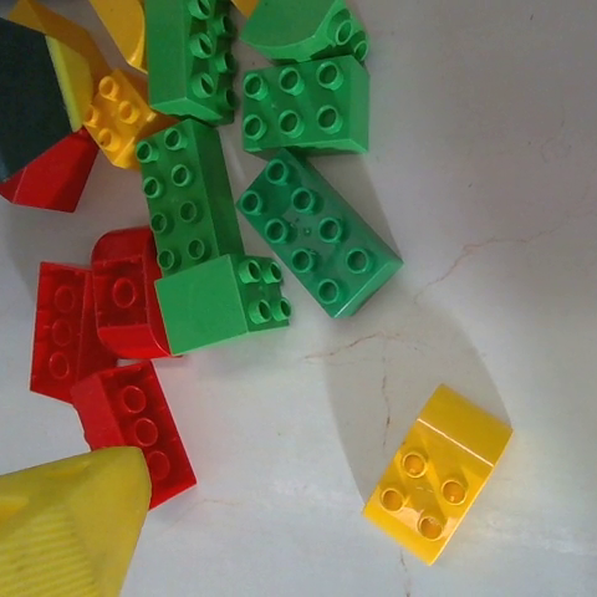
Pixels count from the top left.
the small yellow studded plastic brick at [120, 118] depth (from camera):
21.2 centimetres
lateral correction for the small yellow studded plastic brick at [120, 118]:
Left
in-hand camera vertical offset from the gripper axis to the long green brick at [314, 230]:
1.2 centimetres up
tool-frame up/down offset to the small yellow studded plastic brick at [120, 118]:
4.7 centimetres up
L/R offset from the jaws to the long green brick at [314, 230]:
2.5 centimetres to the left
